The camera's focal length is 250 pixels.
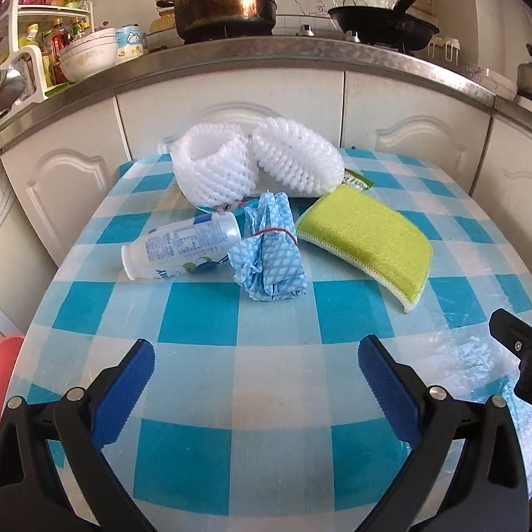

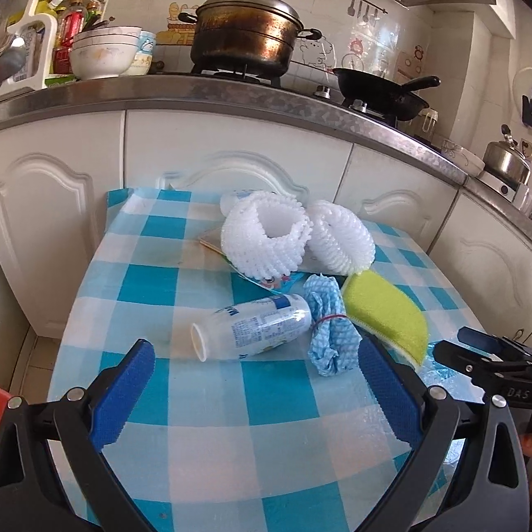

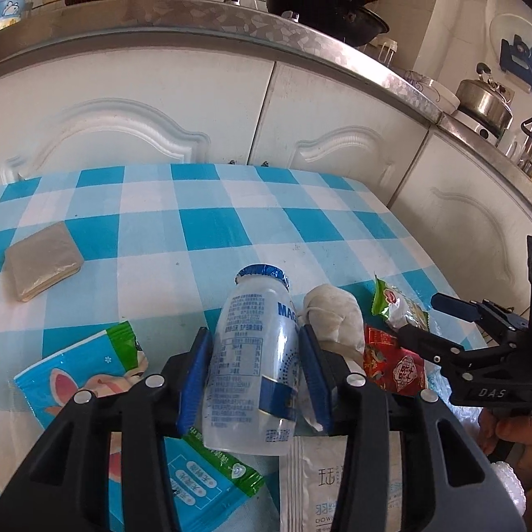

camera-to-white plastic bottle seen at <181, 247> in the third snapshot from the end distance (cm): 18.0
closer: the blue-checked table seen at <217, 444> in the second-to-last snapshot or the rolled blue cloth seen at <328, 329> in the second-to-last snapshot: blue-checked table
